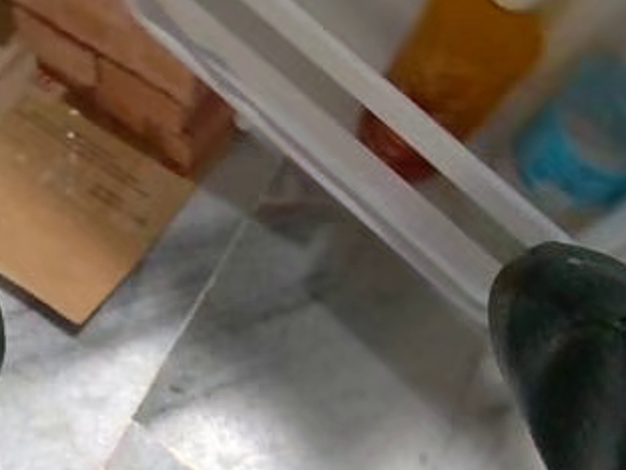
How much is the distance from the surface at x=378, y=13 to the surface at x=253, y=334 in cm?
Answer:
roughly 37.2 centimetres
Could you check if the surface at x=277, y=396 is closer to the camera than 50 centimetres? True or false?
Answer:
false
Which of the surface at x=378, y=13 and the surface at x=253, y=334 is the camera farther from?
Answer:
the surface at x=253, y=334
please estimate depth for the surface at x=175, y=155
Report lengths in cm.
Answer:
roughly 79.2 centimetres
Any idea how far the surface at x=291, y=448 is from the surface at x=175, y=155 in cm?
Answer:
roughly 29.8 centimetres
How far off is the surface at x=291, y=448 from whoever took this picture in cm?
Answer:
roughly 74.4 centimetres
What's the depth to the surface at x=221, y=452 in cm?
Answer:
roughly 73.0 centimetres
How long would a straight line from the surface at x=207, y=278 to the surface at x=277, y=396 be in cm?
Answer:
roughly 13.0 centimetres
